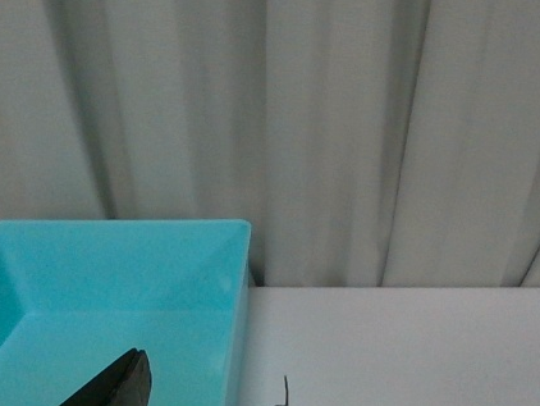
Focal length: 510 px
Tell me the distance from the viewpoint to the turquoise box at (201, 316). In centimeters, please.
Approx. 49.5 cm.
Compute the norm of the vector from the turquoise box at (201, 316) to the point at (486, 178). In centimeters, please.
Approx. 30.1 cm.
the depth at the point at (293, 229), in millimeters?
Approx. 510 mm.
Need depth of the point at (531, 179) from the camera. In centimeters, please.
Approx. 46.6 cm.
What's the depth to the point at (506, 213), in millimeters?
Approx. 487 mm.
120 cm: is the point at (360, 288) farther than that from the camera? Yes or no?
No.
